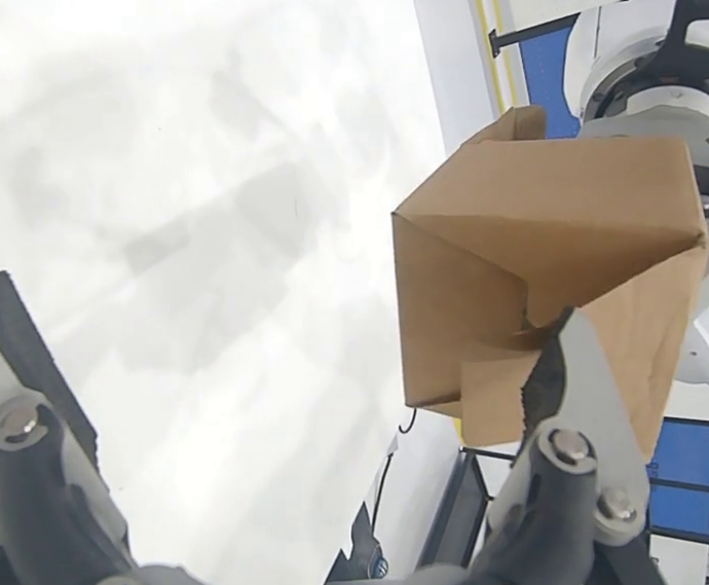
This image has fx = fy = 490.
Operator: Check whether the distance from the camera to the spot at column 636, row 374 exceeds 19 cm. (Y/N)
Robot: N
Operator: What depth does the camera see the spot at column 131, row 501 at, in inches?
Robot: 10.5 in
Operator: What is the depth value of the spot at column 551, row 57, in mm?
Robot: 2736 mm
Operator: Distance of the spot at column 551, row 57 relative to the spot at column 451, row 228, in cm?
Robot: 306.2 cm
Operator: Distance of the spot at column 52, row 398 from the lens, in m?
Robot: 0.084 m
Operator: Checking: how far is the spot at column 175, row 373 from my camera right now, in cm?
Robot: 29.4 cm
